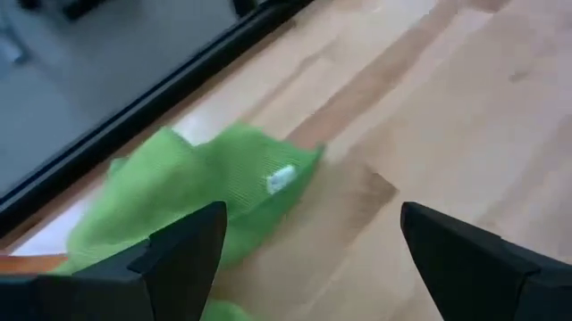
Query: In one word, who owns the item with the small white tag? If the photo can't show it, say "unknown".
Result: Unknown
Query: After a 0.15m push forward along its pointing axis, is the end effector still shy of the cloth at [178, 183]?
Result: no
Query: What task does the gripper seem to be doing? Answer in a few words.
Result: Handling a green cloth, perhaps folding it or picking it up
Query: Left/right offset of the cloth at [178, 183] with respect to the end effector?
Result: left by 0.082m
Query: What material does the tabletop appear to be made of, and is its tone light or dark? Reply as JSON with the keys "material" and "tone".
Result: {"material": "wood", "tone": "light"}
